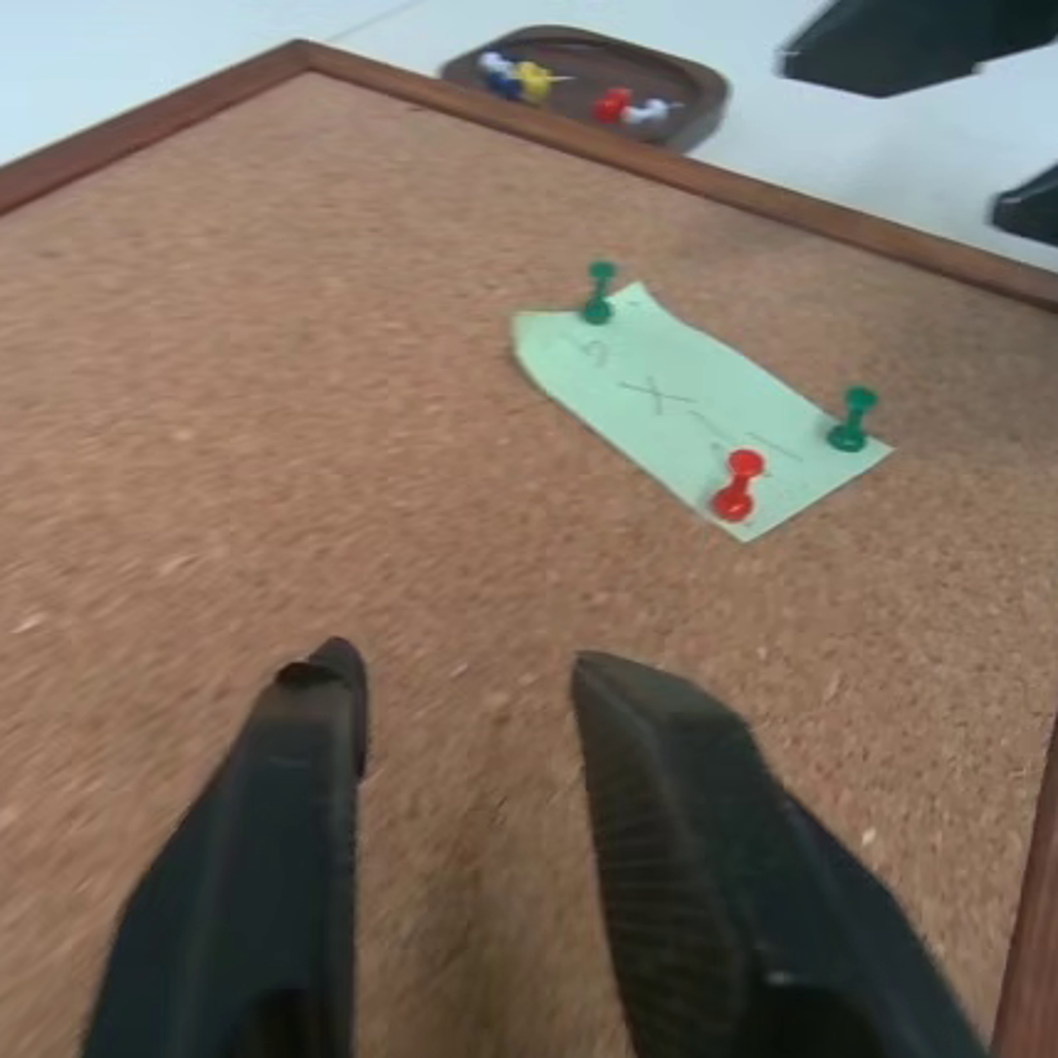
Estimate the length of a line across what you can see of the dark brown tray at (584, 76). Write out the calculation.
Actual size ≈ 9.2 cm
Opposite edges: (479, 45), (721, 118)
Apparent size = √((721 − 479)² + (118 − 45)²) = 253 px
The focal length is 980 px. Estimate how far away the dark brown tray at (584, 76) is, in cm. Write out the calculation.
Distance from the camera = focal length × actual size / apparent size = 980 × 9.2 / 253 = 35.6 cm
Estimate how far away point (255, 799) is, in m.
0.074
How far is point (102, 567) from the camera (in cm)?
17.0
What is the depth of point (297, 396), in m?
0.207
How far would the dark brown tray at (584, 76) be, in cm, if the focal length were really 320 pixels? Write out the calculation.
Distance from the camera = focal length × actual size / apparent size = 320 × 9.2 / 253 = 11.6 cm
